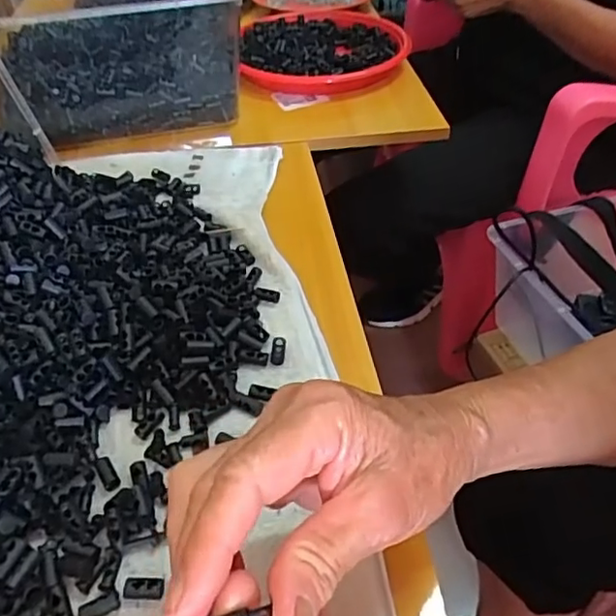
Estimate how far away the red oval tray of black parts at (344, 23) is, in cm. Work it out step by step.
Edge pixels: (241, 60), (406, 59)
Physical size ≈ 22.6 cm
Size in the image = √((406 − 241)² + (60 − 59)²) = 165 px
Focal length ≈ 590 px
Depth = focal length × physical size ÷ size in the image = 590 × 22.6 ÷ 165 = 80.8 cm
